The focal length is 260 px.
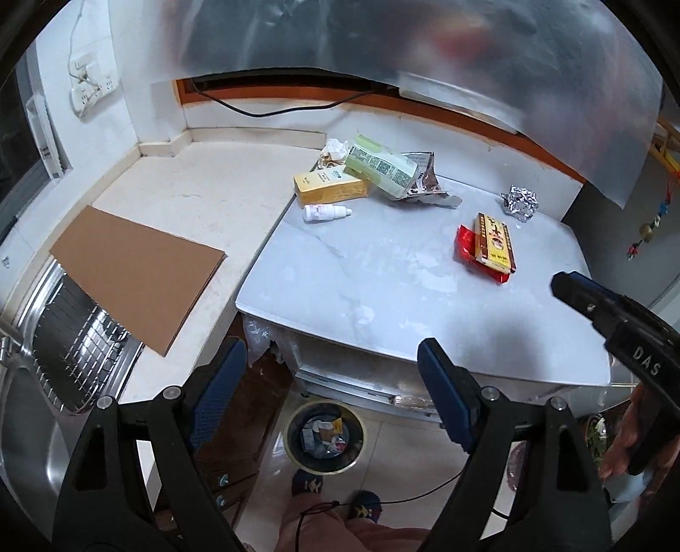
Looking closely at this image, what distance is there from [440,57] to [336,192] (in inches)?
11.38

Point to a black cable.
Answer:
(259,115)

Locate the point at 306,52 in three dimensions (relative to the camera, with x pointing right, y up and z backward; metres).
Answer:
(-0.048, 0.369, -0.333)

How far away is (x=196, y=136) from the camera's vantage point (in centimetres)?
56.5

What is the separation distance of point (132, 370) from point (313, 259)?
0.29 meters

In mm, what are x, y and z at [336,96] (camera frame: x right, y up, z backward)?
(4, 325, -420)

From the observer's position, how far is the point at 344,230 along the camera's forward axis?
0.39 meters

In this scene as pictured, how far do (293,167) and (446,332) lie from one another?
399mm

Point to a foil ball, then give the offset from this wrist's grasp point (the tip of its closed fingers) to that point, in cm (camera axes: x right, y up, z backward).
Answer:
(519, 203), offset (35.8, 16.1, -27.3)

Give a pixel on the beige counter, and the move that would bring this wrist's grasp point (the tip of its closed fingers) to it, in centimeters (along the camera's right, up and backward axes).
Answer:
(204,204), offset (-23.0, 14.9, -28.5)

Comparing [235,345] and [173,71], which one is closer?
[235,345]

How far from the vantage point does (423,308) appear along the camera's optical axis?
1.036 feet

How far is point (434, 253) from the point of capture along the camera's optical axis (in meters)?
0.37

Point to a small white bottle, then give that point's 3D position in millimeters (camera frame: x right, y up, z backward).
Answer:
(325, 212), at (-13, 83, -383)

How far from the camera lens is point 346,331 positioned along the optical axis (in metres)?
0.29

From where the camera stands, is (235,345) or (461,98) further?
(461,98)

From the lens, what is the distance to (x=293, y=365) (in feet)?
1.77

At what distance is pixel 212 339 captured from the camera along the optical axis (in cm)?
28.6

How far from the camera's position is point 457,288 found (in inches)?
13.17

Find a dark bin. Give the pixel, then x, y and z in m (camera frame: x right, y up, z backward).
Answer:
[324, 437], at (-0.035, -0.593, -0.782)

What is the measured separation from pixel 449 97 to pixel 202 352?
511mm

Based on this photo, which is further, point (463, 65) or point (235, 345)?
point (463, 65)

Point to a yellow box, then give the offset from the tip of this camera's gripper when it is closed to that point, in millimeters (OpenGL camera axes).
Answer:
(332, 189), offset (-4, 156, -261)
